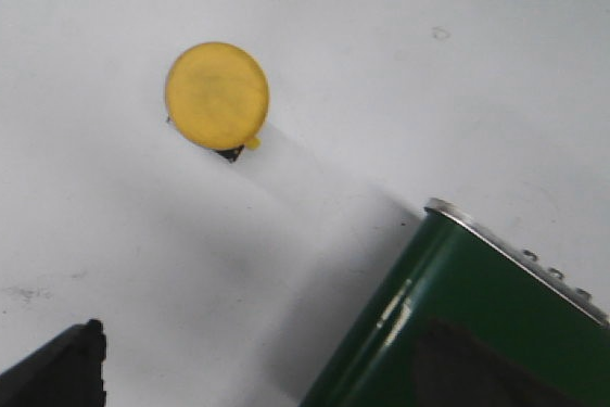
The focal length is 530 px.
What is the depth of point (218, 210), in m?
0.274
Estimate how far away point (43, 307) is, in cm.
27.0
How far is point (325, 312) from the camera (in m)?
0.283
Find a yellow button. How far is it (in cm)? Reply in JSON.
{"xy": [217, 94], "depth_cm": 19.5}
